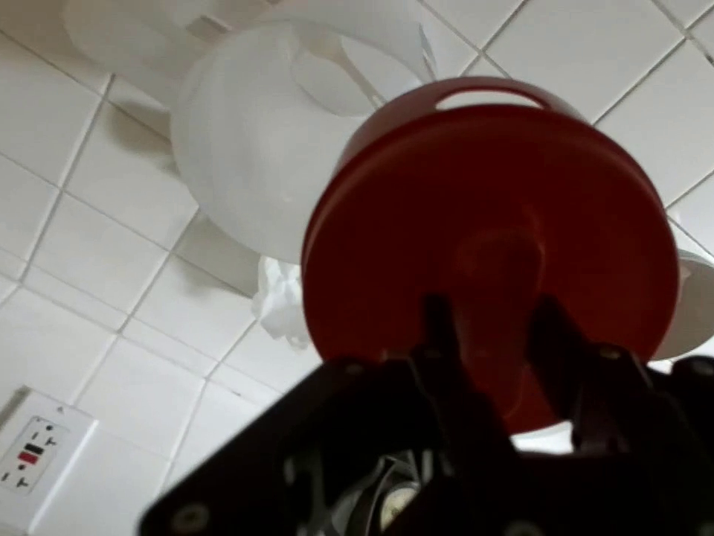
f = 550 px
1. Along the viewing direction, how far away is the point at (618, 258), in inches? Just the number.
6
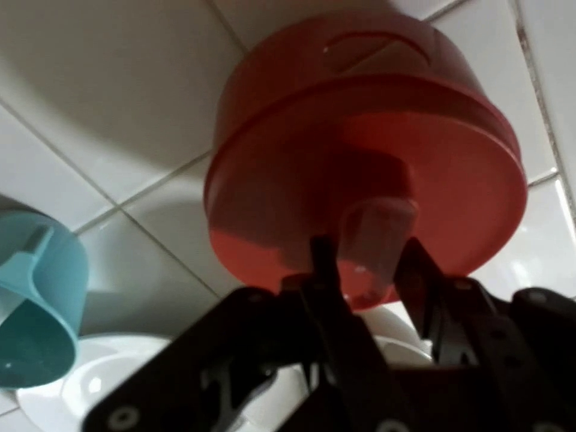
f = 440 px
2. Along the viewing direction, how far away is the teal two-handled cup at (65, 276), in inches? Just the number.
9
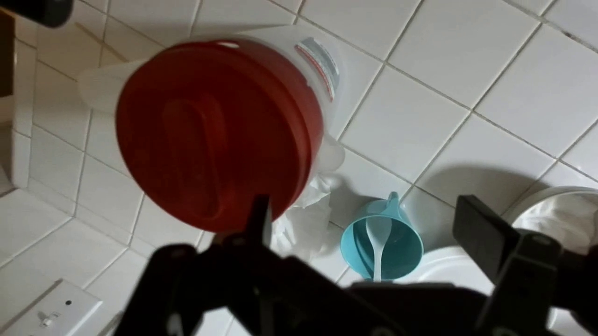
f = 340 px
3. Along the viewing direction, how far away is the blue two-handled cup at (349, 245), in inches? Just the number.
17
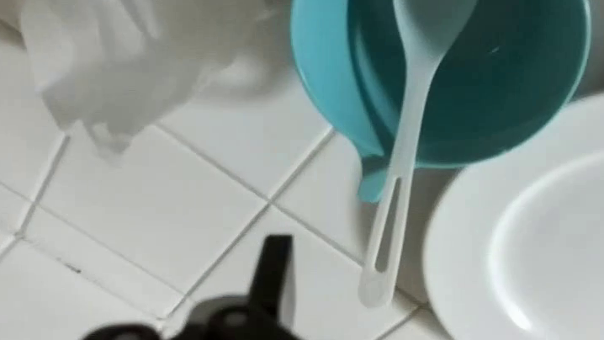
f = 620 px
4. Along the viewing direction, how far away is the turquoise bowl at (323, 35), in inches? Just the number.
9
